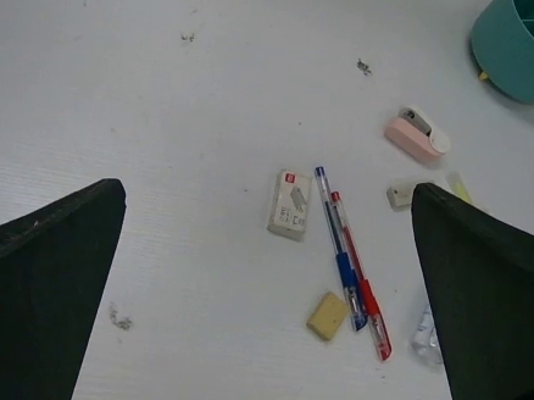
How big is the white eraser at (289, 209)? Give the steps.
True span: about 5.8 cm
Edges: (284, 236), (297, 173)
Apparent span = sqrt((297 - 284)^2 + (236 - 173)^2) = 64 px
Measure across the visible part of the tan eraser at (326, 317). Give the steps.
True span: about 3.4 cm
Edges: (316, 333), (340, 299)
Apparent span = sqrt((340 - 316)^2 + (333 - 299)^2) = 42 px
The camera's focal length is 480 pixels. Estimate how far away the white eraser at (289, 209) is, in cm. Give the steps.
Distance from the camera = focal length * true span / apparent span = 480 * 5.8 / 64 = 43.5 cm
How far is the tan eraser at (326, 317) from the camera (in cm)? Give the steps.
Distance from the camera = focal length * true span / apparent span = 480 * 3.4 / 42 = 38.9 cm
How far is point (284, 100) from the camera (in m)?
0.487
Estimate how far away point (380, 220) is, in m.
0.459
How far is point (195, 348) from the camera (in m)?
0.358
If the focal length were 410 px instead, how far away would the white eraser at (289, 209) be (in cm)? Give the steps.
Distance from the camera = focal length * true span / apparent span = 410 * 5.8 / 64 = 37.2 cm
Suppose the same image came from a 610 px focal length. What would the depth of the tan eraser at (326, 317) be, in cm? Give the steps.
Distance from the camera = focal length * true span / apparent span = 610 * 3.4 / 42 = 49.4 cm
